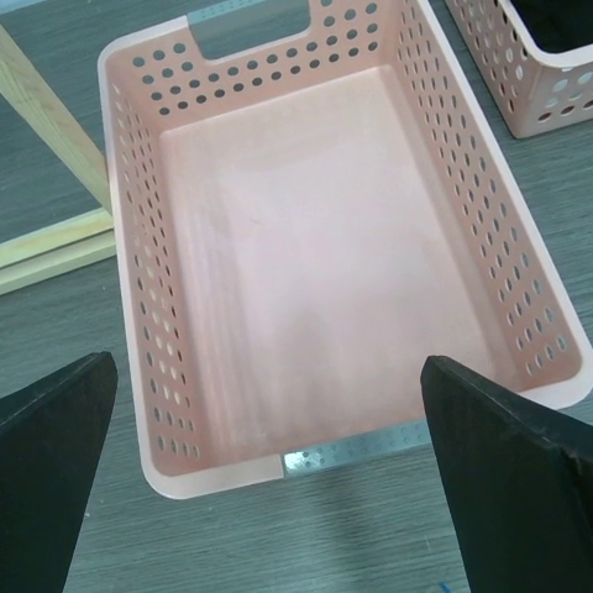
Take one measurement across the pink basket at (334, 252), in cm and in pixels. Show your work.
Real size ≈ 20.8 cm
Opposite edges: (120, 272), (511, 177)
Apparent size = √((511 − 120)² + (272 − 177)²) = 402 px
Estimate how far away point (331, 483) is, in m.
0.31
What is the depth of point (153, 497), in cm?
32.7
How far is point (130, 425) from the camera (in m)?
0.35
